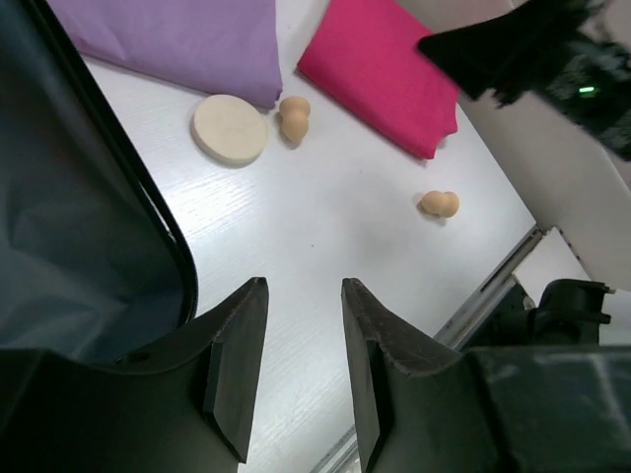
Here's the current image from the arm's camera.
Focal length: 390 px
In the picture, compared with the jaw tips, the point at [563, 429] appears lower.
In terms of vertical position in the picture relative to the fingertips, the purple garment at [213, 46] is further up.
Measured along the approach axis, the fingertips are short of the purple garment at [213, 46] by 38.5 centimetres.
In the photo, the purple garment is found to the left of the gripper.
